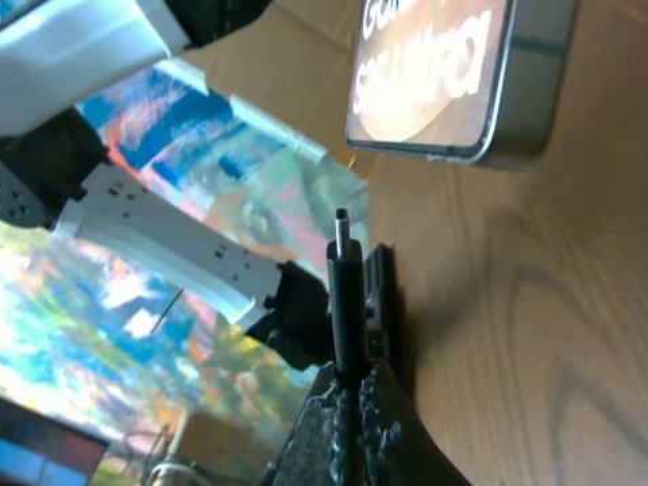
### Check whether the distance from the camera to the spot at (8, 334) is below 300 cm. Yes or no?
yes

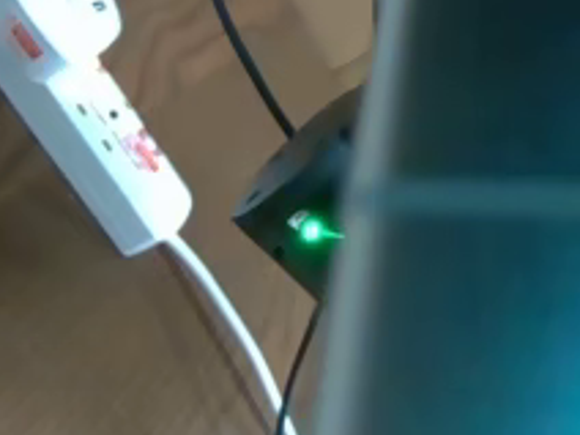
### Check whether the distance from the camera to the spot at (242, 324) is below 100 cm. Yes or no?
yes

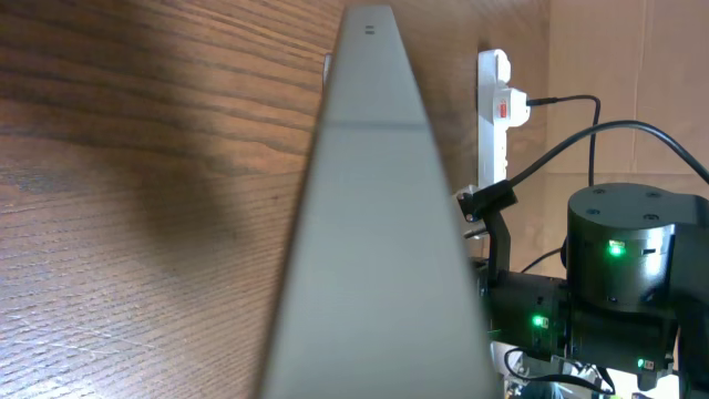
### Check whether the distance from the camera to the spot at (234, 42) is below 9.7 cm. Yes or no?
no

